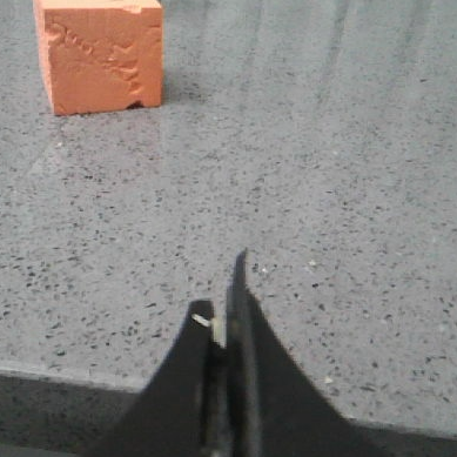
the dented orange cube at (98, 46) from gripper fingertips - 9.2 in
